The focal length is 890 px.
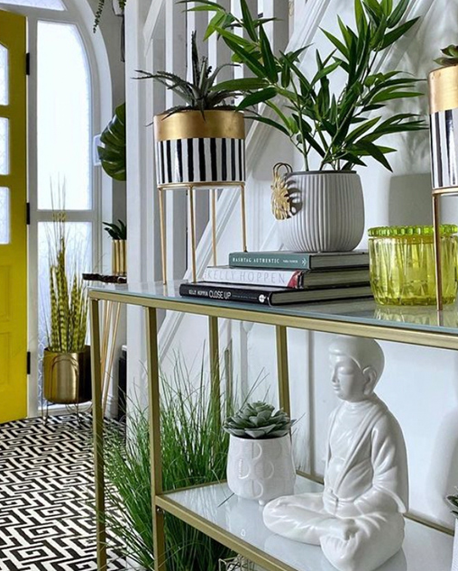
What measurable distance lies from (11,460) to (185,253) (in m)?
1.71

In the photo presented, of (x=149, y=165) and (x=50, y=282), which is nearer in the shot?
(x=149, y=165)

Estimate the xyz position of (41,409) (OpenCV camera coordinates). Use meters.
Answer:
(-1.04, 0.68, 4.98)

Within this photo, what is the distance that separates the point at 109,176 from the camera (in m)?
4.86

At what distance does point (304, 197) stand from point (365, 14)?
17.7 inches

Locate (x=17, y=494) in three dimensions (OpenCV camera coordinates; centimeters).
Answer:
(-80, 79, 342)

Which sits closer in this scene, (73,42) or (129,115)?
(129,115)

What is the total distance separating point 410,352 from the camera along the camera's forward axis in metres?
1.69

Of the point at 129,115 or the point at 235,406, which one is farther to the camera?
the point at 129,115

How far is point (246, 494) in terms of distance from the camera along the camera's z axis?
5.79 ft

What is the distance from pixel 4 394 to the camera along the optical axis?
4.63m

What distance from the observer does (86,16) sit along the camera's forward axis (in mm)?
4994

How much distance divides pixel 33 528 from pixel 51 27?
301 cm

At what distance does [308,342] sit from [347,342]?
0.56 metres

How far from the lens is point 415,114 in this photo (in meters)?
1.67

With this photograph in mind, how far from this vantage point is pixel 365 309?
1273mm

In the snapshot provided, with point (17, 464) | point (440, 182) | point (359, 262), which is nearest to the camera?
point (440, 182)

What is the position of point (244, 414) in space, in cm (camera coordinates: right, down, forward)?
(3, 26, 180)

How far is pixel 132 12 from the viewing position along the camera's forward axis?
2.73 meters

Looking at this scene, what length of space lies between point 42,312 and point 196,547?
319cm

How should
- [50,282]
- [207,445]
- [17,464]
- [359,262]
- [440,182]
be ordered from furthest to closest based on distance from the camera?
[50,282] → [17,464] → [207,445] → [359,262] → [440,182]

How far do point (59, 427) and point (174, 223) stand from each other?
7.17 feet

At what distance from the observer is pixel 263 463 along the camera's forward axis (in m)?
1.75
